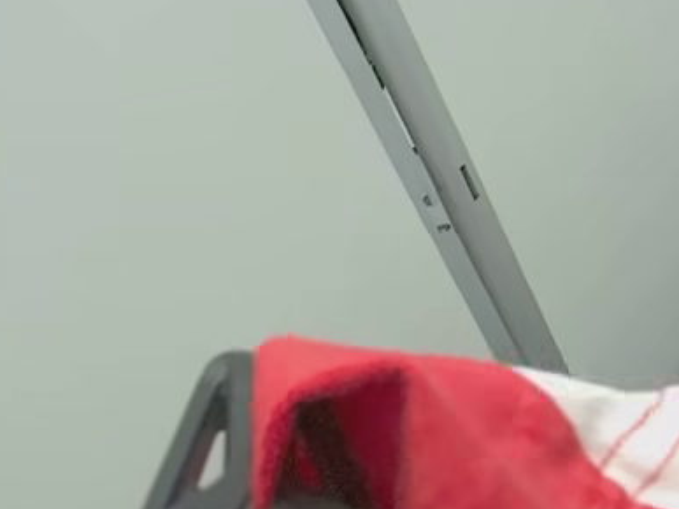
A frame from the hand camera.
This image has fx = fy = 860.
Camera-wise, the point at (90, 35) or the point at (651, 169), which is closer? the point at (90, 35)
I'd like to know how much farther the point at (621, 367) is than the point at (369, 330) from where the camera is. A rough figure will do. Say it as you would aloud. twenty-one centimetres
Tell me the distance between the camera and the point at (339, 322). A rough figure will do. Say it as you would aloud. seventy-four centimetres
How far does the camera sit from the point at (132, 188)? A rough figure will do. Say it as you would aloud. sixty-four centimetres
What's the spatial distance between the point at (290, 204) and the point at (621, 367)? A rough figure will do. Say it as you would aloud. forty-five centimetres
